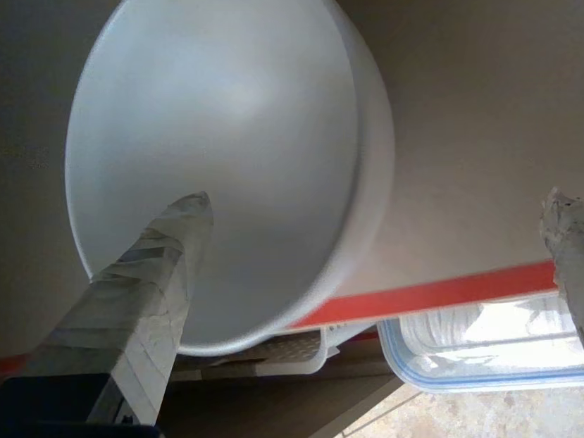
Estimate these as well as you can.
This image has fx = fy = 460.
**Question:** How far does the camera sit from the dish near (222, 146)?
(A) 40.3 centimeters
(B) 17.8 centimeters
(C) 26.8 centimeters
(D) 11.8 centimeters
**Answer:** B

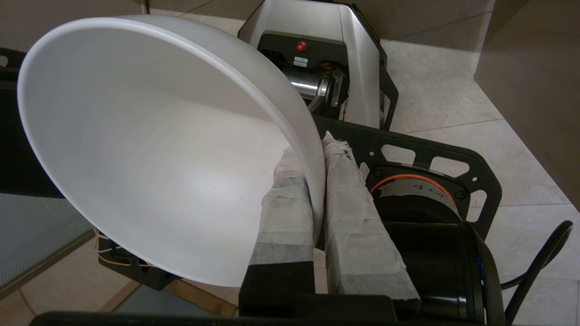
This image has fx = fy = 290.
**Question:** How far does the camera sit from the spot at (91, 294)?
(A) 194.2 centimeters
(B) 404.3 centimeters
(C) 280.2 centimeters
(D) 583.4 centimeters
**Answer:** C

